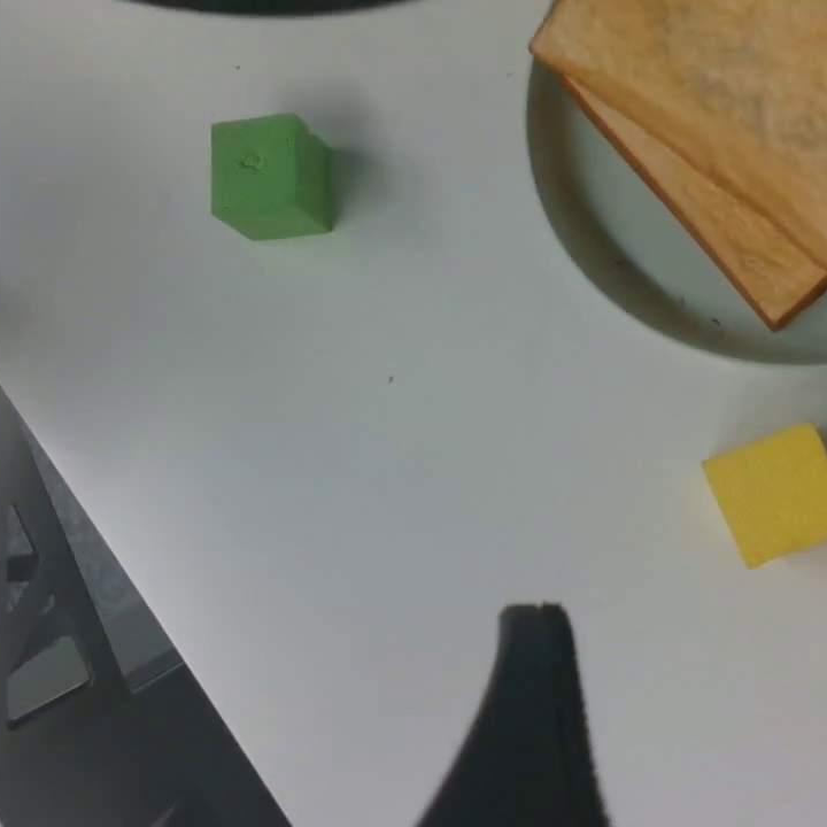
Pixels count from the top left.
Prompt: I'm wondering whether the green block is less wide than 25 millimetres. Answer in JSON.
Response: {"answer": false}

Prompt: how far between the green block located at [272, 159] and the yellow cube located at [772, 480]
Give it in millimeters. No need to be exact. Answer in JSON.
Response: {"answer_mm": 207}

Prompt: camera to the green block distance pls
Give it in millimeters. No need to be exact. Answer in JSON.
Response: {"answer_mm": 381}

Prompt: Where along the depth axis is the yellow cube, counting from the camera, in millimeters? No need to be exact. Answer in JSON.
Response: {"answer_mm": 316}

